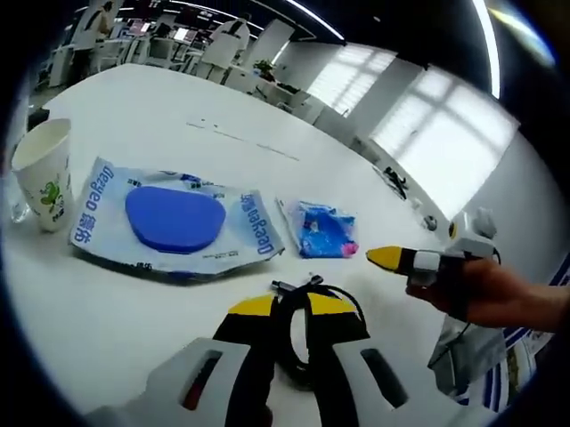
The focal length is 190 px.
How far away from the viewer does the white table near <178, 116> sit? ~30.7 cm
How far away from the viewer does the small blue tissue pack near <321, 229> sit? ~29.6 cm
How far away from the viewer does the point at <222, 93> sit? ~59.0 cm
